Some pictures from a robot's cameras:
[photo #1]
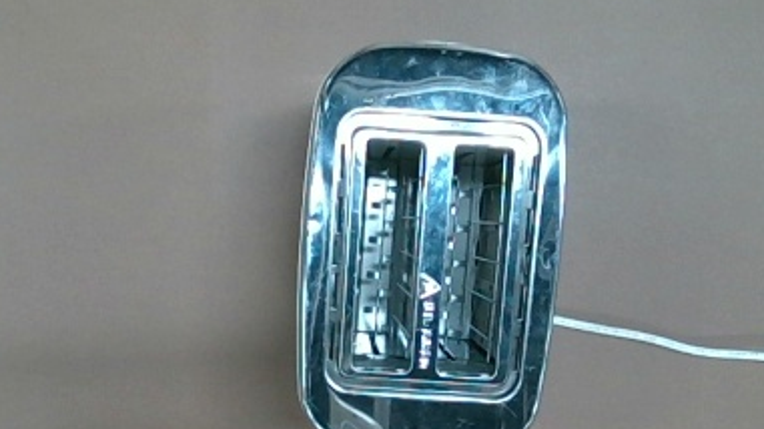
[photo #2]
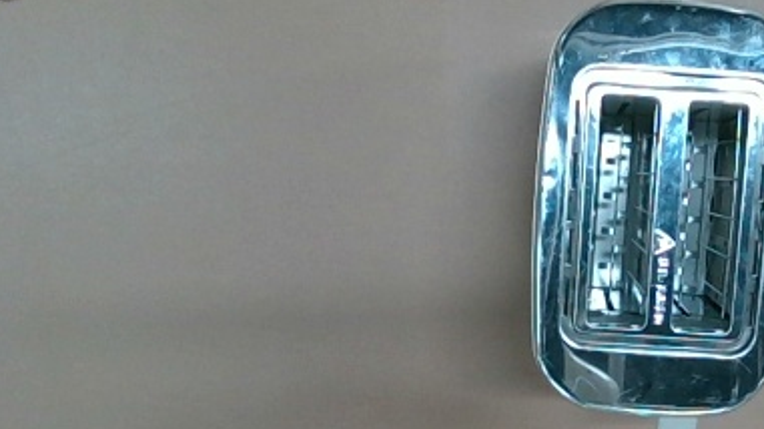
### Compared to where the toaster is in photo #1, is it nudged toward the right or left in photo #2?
right

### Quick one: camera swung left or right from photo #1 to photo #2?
left

